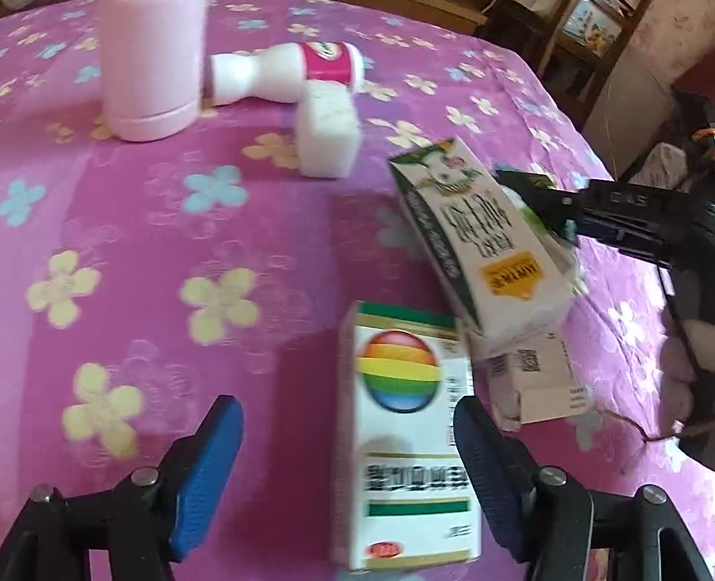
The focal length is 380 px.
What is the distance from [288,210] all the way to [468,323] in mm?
114

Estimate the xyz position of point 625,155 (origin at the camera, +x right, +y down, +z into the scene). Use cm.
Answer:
(121.7, -62.2, 131.0)

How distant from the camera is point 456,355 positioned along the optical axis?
5.93 inches

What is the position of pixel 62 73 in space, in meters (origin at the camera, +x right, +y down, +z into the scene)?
(-0.270, -0.207, 0.224)

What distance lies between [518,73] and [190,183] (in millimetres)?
583

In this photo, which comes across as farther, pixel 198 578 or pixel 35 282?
pixel 35 282

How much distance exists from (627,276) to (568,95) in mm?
1288

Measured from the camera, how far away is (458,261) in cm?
15.9

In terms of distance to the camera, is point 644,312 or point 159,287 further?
point 644,312

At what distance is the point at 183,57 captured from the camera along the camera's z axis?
17.3cm

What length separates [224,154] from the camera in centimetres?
21.3

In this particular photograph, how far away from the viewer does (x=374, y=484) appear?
11.5 cm

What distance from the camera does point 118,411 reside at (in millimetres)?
123

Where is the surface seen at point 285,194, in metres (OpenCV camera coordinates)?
(-0.041, -0.055, 0.209)

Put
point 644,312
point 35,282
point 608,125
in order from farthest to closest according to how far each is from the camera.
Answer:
1. point 608,125
2. point 644,312
3. point 35,282

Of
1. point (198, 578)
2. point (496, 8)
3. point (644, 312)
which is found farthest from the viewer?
point (496, 8)

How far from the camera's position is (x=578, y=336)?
0.22 metres

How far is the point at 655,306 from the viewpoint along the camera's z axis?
285 mm

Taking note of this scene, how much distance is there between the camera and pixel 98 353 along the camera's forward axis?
0.13 meters

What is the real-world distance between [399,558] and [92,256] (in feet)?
0.62

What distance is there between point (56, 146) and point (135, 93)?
2.97 inches

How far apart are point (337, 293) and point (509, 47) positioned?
5.080 ft
